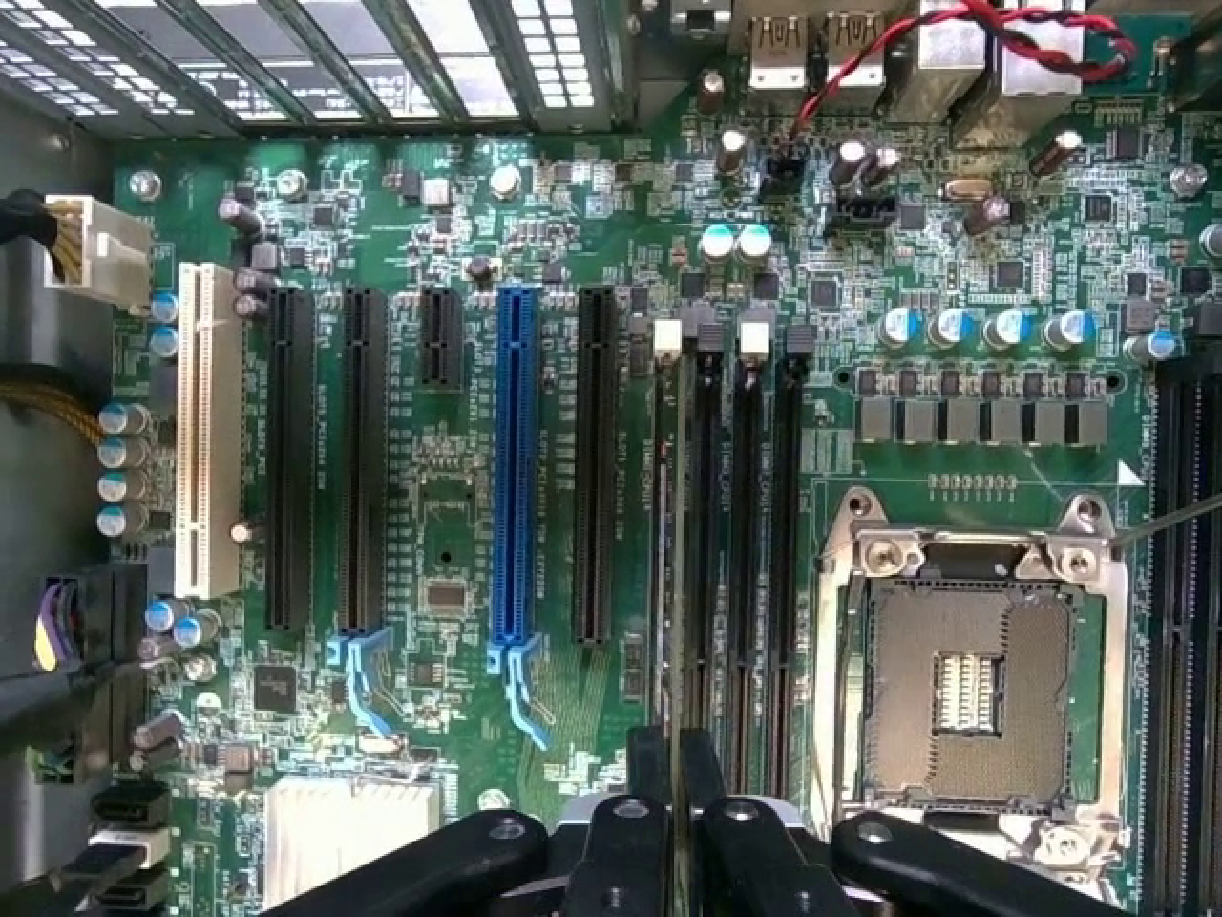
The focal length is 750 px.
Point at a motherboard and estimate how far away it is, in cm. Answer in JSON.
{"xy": [554, 444], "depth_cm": 19.9}
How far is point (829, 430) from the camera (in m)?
0.193
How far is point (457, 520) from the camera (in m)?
0.202
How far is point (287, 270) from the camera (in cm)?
20.4
